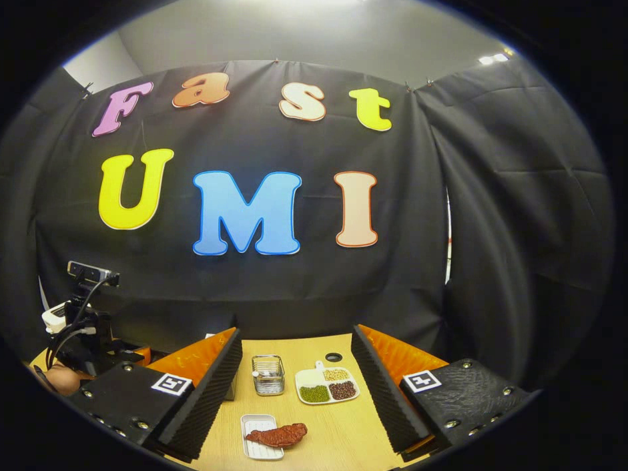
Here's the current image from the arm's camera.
1. Give me the range from the camera to the dish at x=327, y=386.
[A] 408 mm
[B] 744 mm
A
2. Determine the distance from pixel x=223, y=204 to the dish at x=327, y=386.
[A] 666 mm
[B] 460 mm
A
3. Is it pixel x=206, y=276 or pixel x=426, y=203 that's farther from the camera?
[A] pixel x=426, y=203
[B] pixel x=206, y=276
A
4. Distance, pixel x=173, y=161 to pixel x=206, y=276?
[A] 216 mm
[B] 454 mm
B
5. If I'm looking through this camera, how far away is pixel x=406, y=169?
[A] 1440 mm
[B] 810 mm
[C] 2558 mm
B
6. What's the distance from my viewpoint to pixel x=173, y=161?
[A] 276 mm
[B] 562 mm
B
7. Tell me how far into the scene pixel x=211, y=182 sits, measured from the camera.
[A] 2081 mm
[B] 610 mm
[C] 330 mm
[D] 1127 mm
B
8. How far is pixel x=152, y=307 to pixel x=406, y=169?
[A] 646 mm
[B] 2058 mm
[C] 362 mm
[D] 1153 mm
D
